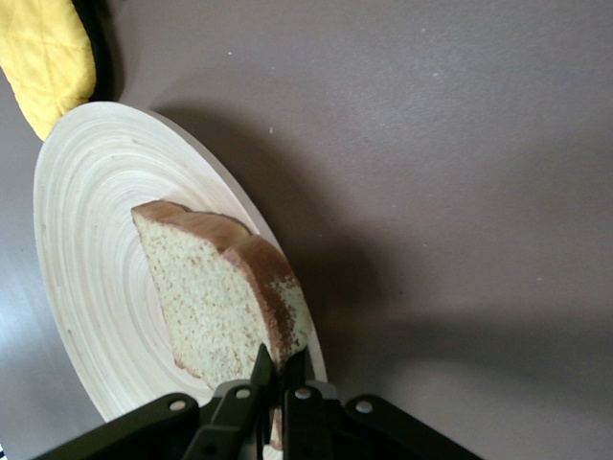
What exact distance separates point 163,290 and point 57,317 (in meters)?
0.181

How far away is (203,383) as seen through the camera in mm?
253

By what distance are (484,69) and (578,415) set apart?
0.135 metres

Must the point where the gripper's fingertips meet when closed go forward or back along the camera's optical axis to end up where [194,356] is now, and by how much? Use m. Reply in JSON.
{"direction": "forward", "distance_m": 0.043}

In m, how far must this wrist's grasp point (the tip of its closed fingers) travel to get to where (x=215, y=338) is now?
0.039

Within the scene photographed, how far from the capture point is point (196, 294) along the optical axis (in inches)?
7.15

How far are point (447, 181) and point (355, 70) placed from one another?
0.200ft

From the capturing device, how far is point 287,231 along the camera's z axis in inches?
7.95

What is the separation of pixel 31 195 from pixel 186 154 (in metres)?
0.335

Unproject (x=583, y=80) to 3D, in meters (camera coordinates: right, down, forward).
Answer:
(0.087, -0.047, 0.116)

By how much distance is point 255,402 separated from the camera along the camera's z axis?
0.371 ft

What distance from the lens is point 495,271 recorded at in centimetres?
14.6

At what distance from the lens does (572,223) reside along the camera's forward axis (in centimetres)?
12.7

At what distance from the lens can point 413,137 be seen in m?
0.151

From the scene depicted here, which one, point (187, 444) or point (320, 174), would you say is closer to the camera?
point (187, 444)

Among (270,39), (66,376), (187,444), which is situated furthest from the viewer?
(66,376)

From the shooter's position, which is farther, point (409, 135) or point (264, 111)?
point (264, 111)

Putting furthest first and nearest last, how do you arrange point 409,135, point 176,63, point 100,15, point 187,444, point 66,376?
1. point 66,376
2. point 100,15
3. point 176,63
4. point 409,135
5. point 187,444

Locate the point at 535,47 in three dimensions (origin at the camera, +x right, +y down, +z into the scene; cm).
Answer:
(7.4, -6.0, 12.0)

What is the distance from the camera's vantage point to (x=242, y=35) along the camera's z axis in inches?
7.30

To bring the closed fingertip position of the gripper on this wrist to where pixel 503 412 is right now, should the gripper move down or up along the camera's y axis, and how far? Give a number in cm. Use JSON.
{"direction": "down", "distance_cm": 1.8}

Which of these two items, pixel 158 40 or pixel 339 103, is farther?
pixel 158 40

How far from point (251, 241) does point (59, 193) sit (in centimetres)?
20.2

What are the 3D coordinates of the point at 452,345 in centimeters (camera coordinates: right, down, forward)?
(6.4, 5.1, 16.4)

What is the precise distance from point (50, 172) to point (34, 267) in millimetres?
262

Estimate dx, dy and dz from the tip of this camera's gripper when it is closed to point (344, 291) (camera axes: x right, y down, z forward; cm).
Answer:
(2.9, -2.9, 2.7)

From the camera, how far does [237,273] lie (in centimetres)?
14.7
